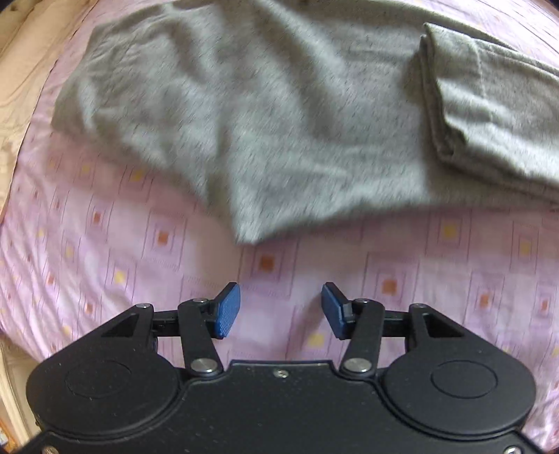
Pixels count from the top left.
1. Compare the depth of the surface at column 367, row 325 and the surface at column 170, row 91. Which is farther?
It's the surface at column 170, row 91.
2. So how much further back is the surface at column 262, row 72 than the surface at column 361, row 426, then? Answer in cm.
Something like 12.3 cm.
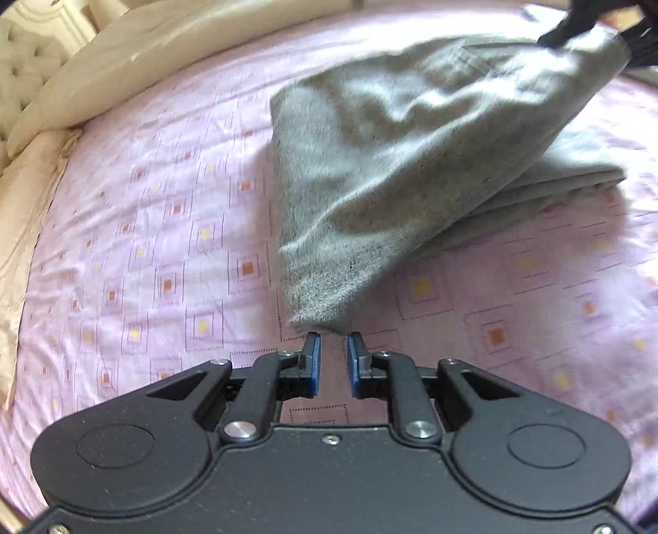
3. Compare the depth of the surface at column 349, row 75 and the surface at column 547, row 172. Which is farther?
It's the surface at column 349, row 75.
